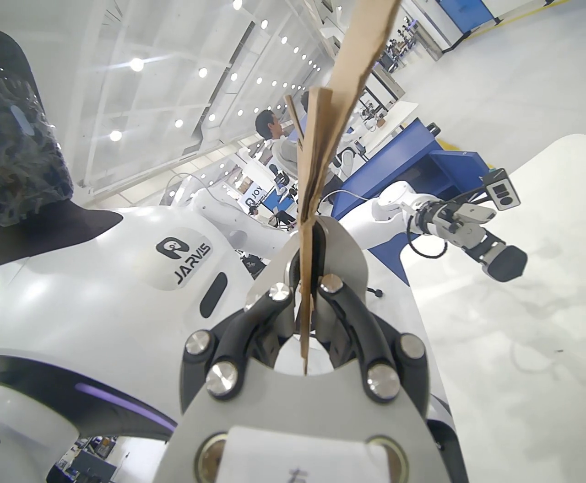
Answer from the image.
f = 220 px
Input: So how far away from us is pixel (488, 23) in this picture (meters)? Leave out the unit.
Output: 3.717
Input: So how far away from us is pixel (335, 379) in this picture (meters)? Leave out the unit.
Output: 0.058
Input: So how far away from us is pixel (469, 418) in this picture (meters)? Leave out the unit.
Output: 0.353
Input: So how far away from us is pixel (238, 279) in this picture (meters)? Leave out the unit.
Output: 0.331
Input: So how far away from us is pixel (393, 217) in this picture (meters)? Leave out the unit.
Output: 0.470
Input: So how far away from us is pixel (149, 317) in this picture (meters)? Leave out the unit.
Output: 0.200
